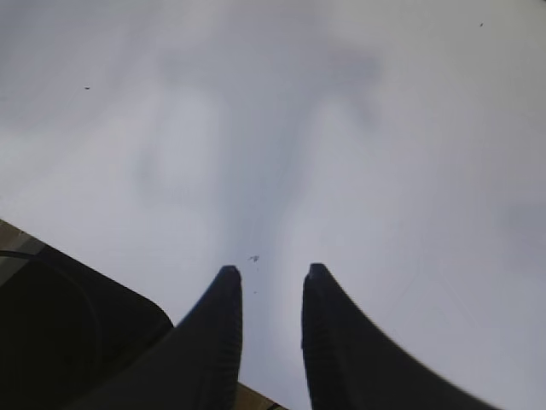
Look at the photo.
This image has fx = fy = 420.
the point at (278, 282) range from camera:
347 millimetres
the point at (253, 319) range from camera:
349 millimetres
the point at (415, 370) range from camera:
70 millimetres
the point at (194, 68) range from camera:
339 millimetres
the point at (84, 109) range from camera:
342 millimetres
